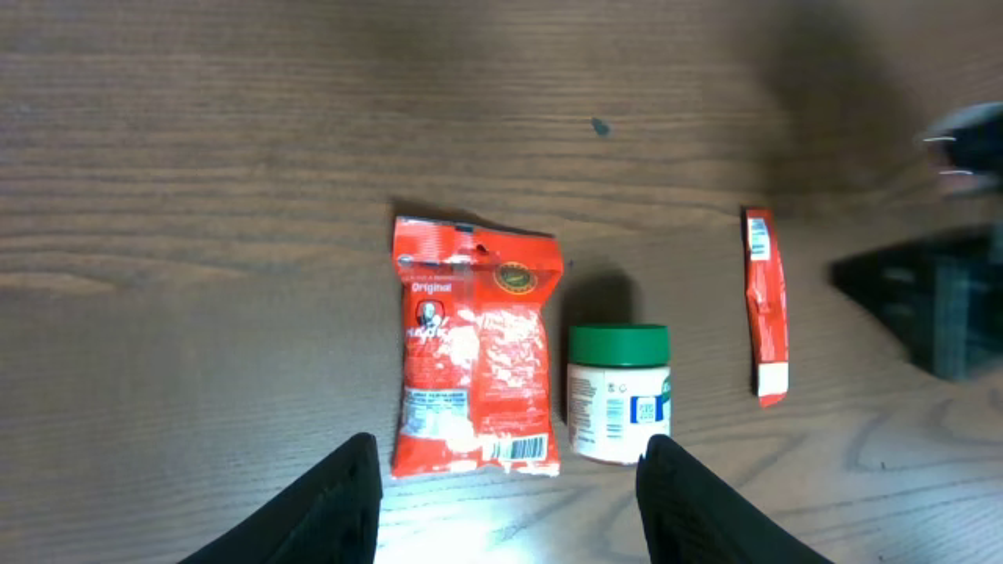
Query: Numbering them 1 and 2 from the right in this photo, which gets number 1, the thin red crinkly packet located at (478, 273) or the barcode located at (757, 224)?
Result: The barcode
Query: Suppose a bug flipped the camera feed horizontally. Would the thin red crinkly packet located at (478, 273) then show up to the right or left of the barcode?
Result: Right
Query: To drag a selection box from the center of the barcode to the center of the green ribbed lid in top-origin pixel coordinates, would the y displacement be negative or positive?
Result: Positive
